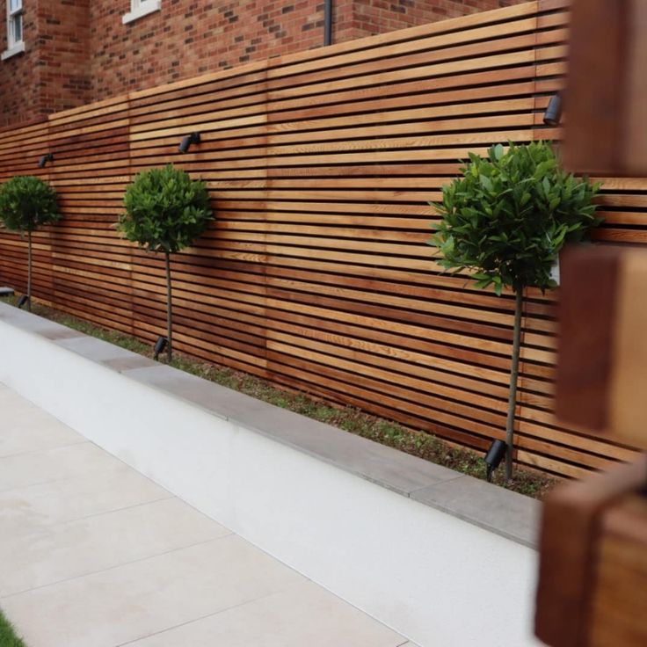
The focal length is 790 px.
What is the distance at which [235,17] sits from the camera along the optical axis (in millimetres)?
8281

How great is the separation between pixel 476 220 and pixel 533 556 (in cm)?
148

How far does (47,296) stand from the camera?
1039 centimetres

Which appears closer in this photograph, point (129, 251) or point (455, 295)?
point (455, 295)

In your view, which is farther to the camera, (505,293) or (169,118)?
(169,118)

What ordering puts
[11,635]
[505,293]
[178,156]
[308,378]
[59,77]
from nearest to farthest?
[11,635] < [505,293] < [308,378] < [178,156] < [59,77]

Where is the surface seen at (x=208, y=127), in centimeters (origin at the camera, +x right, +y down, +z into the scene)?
(-96, -164, 658)

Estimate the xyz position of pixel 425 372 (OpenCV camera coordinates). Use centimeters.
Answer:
(61, 29, 472)

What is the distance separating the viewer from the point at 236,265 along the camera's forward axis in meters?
6.40

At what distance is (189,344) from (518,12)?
4.28 meters

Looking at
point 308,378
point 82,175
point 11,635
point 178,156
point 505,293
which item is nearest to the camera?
point 11,635

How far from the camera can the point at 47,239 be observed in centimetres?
1016

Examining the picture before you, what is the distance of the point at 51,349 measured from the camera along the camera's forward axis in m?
7.15

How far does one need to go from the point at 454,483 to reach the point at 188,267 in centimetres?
410

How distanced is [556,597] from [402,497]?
312 cm

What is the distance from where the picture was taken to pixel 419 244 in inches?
183

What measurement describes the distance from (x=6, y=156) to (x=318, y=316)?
7595 millimetres

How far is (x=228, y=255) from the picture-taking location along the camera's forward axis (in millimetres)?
6465

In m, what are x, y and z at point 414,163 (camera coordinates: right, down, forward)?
(0.54, -0.95, 4.65)

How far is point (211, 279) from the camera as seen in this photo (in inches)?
265

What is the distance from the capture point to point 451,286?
4.50 meters

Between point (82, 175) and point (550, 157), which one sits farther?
point (82, 175)

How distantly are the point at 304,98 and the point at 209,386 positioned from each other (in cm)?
210
